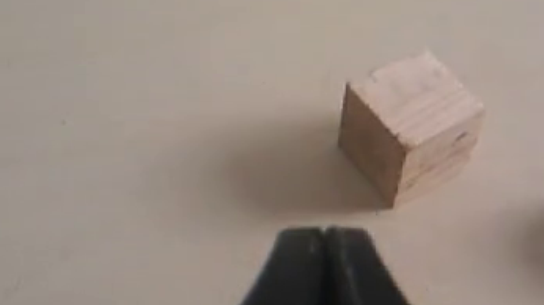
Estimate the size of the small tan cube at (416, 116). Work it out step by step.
True size ≈ 6.5 cm
Opposite edges: (358, 166), (457, 82)
Size in pixels = √((457 − 358)² + (166 − 82)²) = 130 px
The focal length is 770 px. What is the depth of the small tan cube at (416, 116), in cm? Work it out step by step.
Depth = focal length × true size / size in pixels = 770 × 6.5 / 130 = 38.5 cm
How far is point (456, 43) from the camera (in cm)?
47.0
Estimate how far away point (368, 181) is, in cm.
39.4
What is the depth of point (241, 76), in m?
0.439
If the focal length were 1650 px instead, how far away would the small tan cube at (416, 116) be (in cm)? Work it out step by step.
Depth = focal length × true size / size in pixels = 1650 × 6.5 / 130 = 82.5 cm
